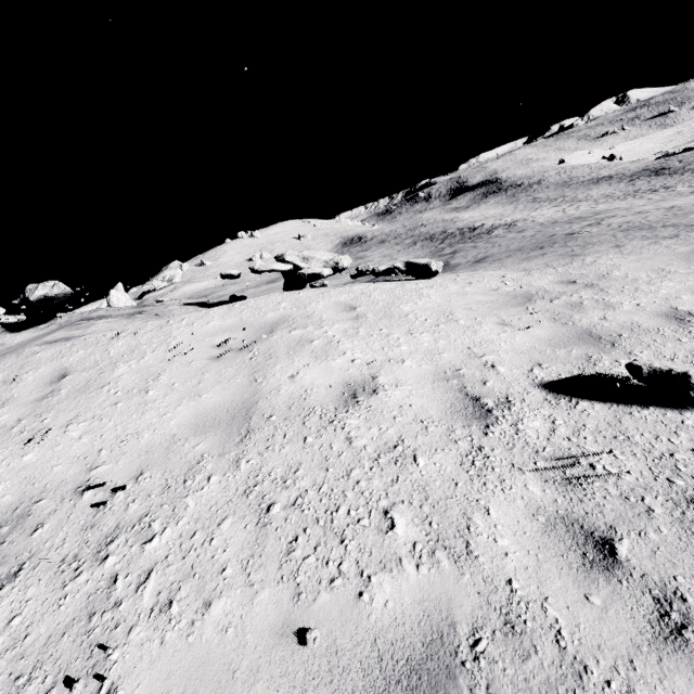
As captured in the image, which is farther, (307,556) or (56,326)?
(56,326)

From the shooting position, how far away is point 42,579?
95.3 inches

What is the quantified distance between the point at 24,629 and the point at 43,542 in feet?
2.24

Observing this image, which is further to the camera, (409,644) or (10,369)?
(10,369)

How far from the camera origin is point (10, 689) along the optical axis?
1.90 metres

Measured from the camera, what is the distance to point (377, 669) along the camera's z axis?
160cm

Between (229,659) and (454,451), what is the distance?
190 centimetres

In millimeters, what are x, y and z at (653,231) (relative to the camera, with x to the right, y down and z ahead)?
(9125, -3440, 10336)

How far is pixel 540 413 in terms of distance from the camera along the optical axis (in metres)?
3.15

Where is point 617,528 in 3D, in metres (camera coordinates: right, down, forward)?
(1.60, 1.07, 2.05)

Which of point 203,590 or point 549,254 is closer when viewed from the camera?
point 203,590

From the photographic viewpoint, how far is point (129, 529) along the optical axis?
2.60 m

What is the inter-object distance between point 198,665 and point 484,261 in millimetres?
13298

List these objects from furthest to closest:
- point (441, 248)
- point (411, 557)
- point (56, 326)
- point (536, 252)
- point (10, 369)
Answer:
point (441, 248) → point (536, 252) → point (56, 326) → point (10, 369) → point (411, 557)

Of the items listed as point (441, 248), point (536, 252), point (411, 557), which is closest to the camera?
point (411, 557)

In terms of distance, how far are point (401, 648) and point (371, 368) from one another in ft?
8.32

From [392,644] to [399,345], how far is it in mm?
3104

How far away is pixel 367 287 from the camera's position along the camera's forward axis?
6.49m

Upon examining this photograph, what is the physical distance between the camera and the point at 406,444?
2.81 meters

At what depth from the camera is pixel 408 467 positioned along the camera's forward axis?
102 inches

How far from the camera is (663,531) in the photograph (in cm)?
198

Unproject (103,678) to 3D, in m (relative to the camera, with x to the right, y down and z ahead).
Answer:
(-1.29, 1.75, 1.83)

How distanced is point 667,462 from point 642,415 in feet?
1.87
